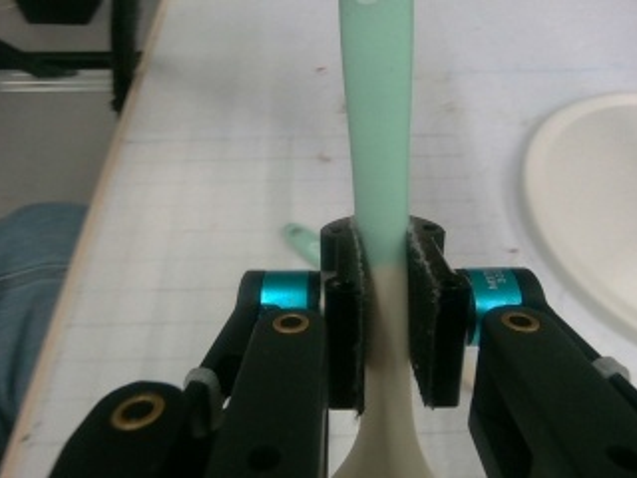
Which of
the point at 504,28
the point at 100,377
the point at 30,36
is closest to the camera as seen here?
the point at 100,377

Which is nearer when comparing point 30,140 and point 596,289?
point 596,289

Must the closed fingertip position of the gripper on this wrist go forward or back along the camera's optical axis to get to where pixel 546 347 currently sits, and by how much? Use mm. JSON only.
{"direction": "back", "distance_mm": 50}

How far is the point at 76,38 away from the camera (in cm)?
152.3

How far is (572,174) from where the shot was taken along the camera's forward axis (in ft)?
0.89

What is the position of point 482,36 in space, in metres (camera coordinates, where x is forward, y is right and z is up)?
(0.370, 0.144, 0.176)

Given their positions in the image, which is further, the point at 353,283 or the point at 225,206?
the point at 225,206

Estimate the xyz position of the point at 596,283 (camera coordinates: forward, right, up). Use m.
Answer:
(0.229, 0.151, -0.024)

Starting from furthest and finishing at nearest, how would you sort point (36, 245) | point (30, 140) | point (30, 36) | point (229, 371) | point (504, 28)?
point (30, 36) → point (30, 140) → point (504, 28) → point (36, 245) → point (229, 371)

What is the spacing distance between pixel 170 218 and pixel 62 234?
0.12 metres

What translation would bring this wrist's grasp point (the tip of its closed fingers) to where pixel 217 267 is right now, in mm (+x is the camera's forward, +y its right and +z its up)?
(144, -72, -9)

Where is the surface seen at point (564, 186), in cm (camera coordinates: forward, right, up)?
(26.6, 15.5, 3.3)

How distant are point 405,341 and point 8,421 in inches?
14.23

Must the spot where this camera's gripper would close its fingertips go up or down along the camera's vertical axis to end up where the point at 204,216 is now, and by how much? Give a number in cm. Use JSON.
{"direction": "up", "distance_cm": 2.3}

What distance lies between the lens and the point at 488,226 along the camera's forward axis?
0.26 m

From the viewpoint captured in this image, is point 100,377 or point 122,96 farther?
point 122,96

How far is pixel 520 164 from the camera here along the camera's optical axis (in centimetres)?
28.8

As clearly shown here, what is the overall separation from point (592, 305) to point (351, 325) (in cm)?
20.8

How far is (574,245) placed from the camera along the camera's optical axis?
24.2cm

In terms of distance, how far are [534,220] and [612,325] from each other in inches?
2.77

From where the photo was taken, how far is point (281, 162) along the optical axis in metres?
0.30

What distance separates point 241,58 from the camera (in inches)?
14.33

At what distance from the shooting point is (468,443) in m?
0.20

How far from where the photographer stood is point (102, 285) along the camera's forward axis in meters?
0.25

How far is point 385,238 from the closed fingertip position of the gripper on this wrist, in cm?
1.8

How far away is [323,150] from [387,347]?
22.4cm

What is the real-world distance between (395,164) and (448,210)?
0.19 m
